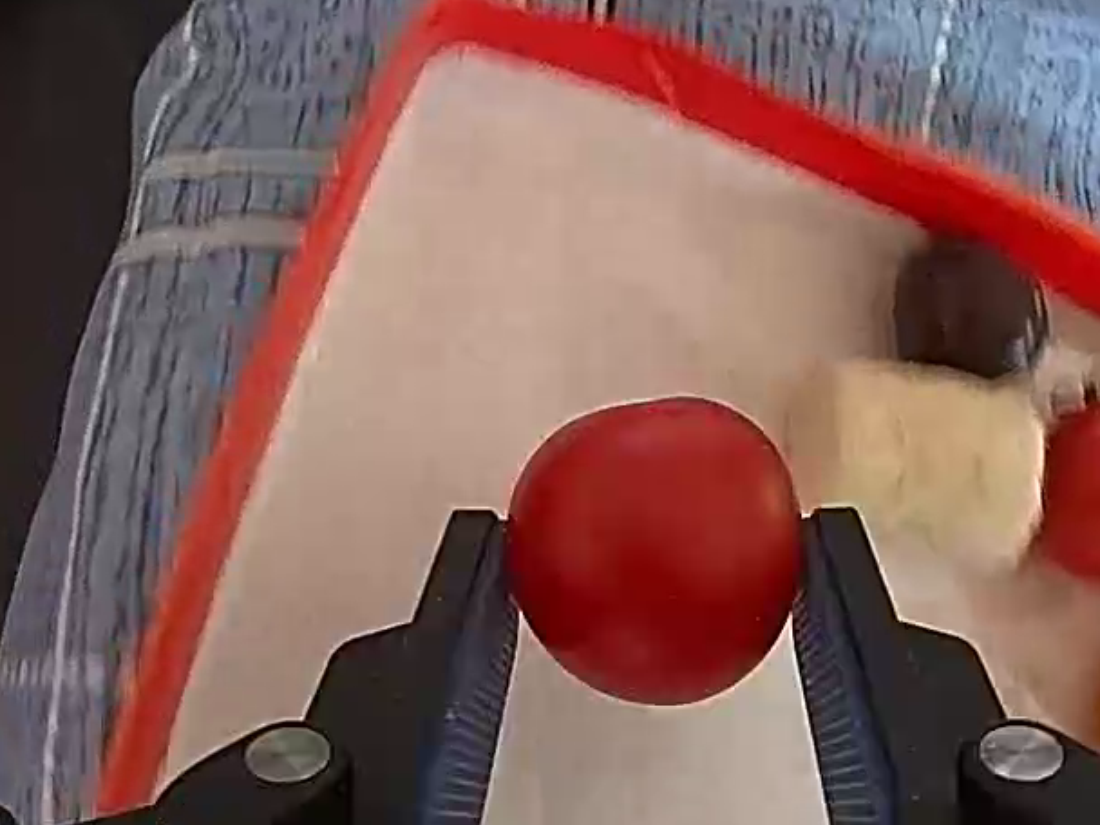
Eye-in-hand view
- the tomato at x=650, y=532 width, estimated: 3.0 cm
